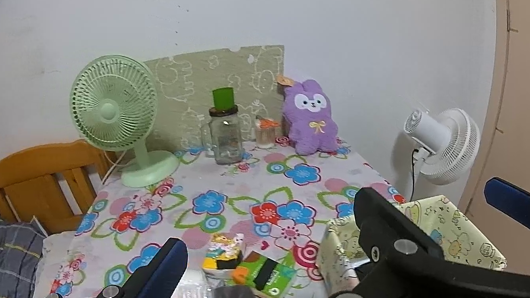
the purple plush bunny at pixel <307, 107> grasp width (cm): 12
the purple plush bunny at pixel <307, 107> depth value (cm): 63
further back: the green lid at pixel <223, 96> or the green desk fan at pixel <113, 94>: green lid
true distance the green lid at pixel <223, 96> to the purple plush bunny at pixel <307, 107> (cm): 22
